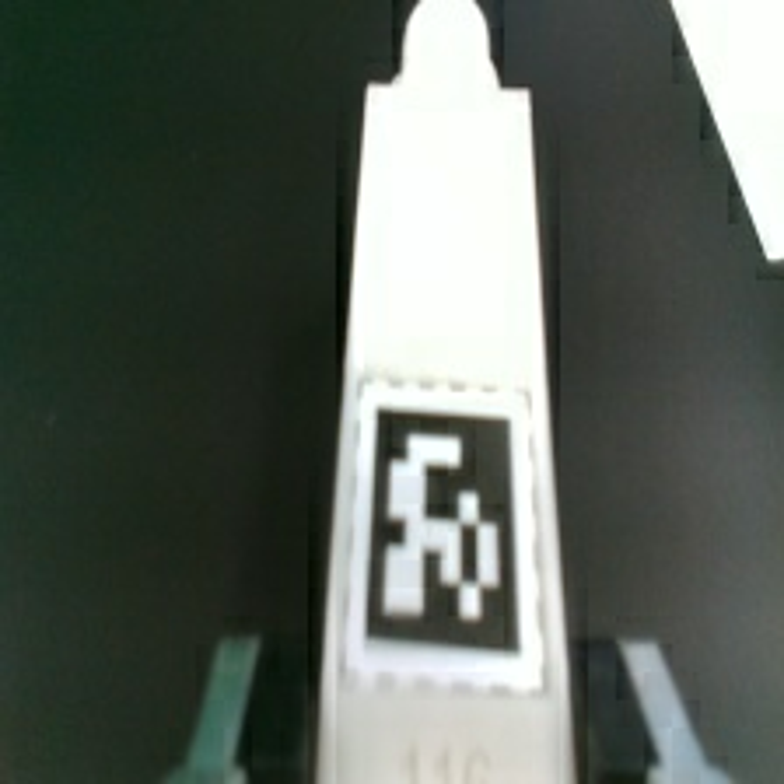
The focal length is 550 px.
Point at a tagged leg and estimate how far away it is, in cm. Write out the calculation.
Pixel: (449, 386)
Opposite edges: (344, 392), (547, 392)
Apparent size = 547 − 344 = 203 px
Actual size ≈ 3.0 cm
Distance from the camera = focal length × actual size ÷ apparent size = 550 × 3.0 ÷ 203 = 8.1 cm
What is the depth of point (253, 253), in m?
0.132
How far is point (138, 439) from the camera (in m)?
0.116
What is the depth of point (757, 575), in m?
0.103
